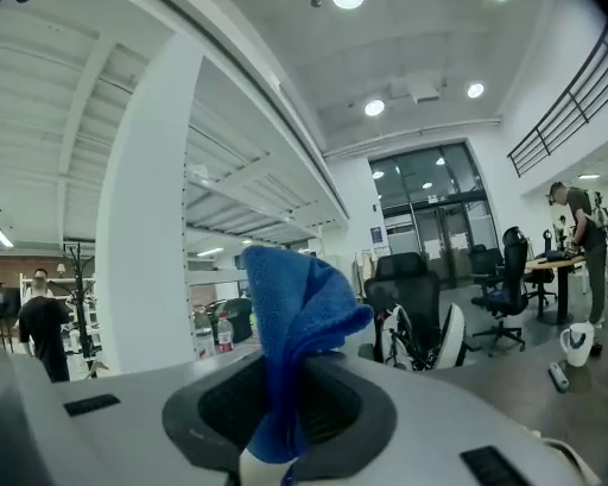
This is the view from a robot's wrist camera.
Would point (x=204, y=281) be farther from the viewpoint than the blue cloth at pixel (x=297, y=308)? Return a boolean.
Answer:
true
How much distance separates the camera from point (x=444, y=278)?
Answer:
4.52 meters.
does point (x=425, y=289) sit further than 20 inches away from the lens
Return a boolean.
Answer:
true
